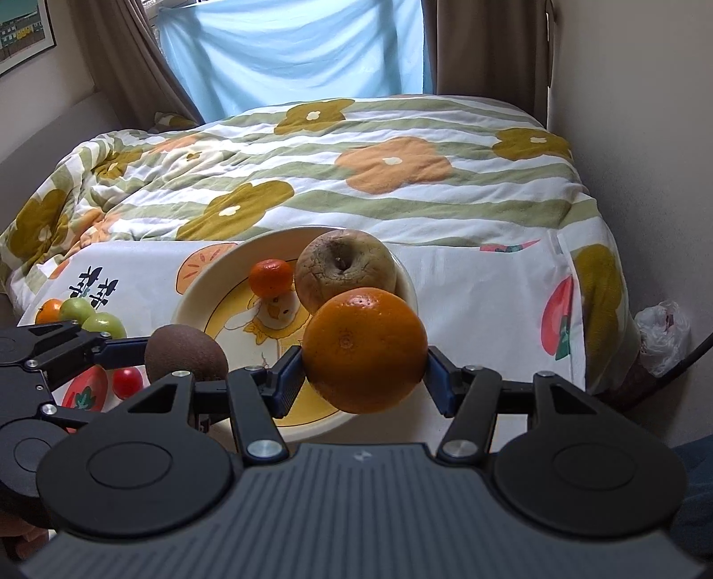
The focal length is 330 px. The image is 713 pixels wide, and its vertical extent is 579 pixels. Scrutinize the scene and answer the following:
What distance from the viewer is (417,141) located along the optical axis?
0.84m

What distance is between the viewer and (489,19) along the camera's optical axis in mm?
906

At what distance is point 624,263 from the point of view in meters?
0.67

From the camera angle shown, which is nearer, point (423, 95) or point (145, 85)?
point (423, 95)

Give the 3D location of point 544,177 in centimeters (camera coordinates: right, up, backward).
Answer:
(40.4, 21.1, -62.6)

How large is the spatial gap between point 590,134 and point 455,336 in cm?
96.8

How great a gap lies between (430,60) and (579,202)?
96.2cm

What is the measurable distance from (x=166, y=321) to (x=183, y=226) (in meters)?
0.54

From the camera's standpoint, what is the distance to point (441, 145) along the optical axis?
32.02 inches

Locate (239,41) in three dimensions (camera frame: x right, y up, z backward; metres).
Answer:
(-0.569, 1.094, -1.207)

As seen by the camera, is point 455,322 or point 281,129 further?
point 281,129

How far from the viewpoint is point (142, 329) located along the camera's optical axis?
285 mm

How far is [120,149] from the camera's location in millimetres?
1141

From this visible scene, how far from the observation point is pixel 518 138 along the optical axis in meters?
0.80

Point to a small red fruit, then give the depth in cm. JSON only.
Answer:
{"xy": [127, 381], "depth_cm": 22.0}

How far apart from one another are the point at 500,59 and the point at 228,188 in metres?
1.11

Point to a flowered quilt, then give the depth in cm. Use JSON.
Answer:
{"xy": [356, 177], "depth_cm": 74.4}

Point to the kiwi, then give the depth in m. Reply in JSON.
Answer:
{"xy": [185, 351], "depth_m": 0.155}

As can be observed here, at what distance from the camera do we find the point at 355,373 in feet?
0.38
